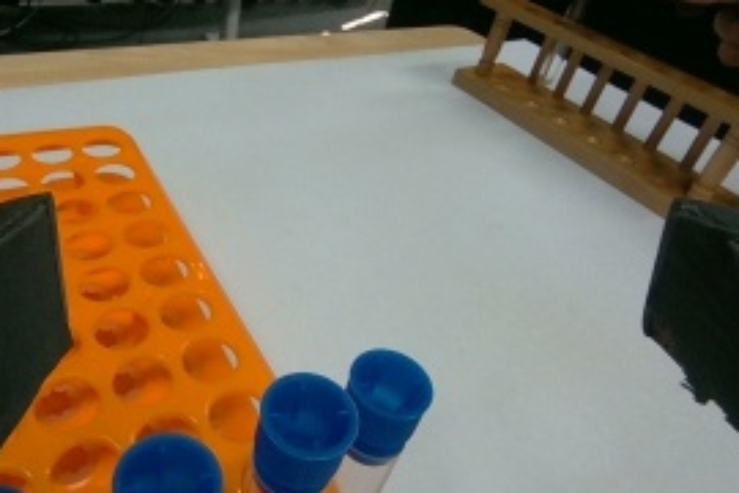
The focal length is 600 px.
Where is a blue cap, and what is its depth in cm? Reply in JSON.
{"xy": [168, 475], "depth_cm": 9.2}
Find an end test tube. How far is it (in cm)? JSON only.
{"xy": [390, 382], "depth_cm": 12.1}
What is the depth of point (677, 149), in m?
0.514
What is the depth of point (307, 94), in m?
0.481
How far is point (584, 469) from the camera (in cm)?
24.2
